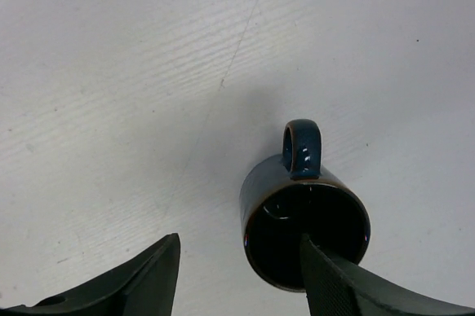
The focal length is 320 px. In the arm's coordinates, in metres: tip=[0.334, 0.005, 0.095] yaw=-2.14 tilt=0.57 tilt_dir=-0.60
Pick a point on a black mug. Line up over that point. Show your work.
Black mug: pixel (280, 185)
Going straight down, the gripper lands at: (237, 191)
Offset right in the image ≈ 0.020 m
Offset up in the image ≈ 0.021 m
Image right, in the arm's axes = (cos(yaw), sin(yaw)) = (cos(-2.14), sin(-2.14)) = (-0.539, -0.842)
Image up, in the arm's axes = (-sin(yaw), cos(yaw)) = (0.842, -0.539)
Move = offset right × image right + offset up × image up = 0.020 × (-0.539, -0.842) + 0.021 × (0.842, -0.539) = (0.007, -0.028) m
Target = tip + move = (0.334, 0.005) + (0.007, -0.028) = (0.341, -0.023) m
Distance to move = √(0.007² + (-0.028)²) = 0.029 m
Already lined up (within 0.02 m)? 0.029 ≥ 0.02, so no
